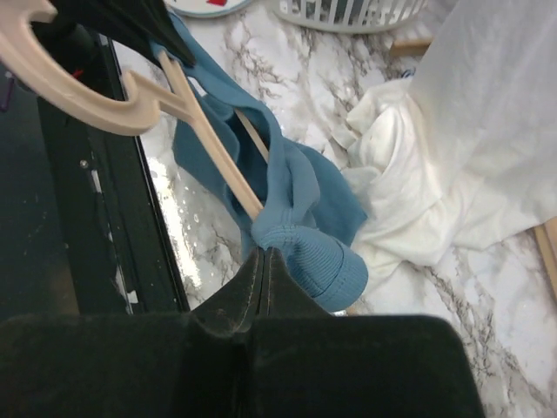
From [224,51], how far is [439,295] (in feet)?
1.564

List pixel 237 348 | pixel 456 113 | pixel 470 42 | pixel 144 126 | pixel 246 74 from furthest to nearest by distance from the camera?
pixel 246 74 > pixel 456 113 > pixel 470 42 > pixel 144 126 > pixel 237 348

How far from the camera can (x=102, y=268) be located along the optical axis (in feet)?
1.477

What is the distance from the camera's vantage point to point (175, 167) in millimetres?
489

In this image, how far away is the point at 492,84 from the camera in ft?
1.050

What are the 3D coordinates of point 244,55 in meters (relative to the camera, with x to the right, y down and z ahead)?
(-0.058, -0.245, 0.537)

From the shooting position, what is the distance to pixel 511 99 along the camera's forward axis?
34.4cm

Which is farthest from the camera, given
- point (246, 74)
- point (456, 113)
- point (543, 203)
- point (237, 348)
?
point (246, 74)

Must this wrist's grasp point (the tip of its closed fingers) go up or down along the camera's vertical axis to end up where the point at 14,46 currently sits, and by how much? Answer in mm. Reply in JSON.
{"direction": "up", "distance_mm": 77}

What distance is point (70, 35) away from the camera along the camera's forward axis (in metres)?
0.473

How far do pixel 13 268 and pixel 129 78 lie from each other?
417 mm

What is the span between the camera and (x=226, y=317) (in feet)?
0.253

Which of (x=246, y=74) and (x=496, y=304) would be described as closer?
(x=496, y=304)

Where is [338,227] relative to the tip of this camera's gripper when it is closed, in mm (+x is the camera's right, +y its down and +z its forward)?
(76, 1, 265)

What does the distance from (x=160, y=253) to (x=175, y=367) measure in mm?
453

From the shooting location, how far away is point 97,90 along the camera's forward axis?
1.693 feet

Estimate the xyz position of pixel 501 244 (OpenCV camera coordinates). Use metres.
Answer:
(0.298, 0.045, 0.457)

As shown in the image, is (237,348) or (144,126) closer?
(237,348)

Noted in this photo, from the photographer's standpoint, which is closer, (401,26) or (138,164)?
(138,164)

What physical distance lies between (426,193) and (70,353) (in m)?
0.446

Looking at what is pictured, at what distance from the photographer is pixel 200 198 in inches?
18.76

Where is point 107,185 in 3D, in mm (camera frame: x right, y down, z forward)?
(-246, -37, 482)

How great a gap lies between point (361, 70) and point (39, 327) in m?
0.564

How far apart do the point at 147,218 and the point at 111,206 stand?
5.4cm

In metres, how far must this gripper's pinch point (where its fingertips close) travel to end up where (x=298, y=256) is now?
0.023

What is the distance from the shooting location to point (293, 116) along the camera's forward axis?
50.8 cm

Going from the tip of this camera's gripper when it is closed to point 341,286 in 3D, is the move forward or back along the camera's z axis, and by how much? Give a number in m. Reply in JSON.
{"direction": "forward", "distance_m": 0.027}
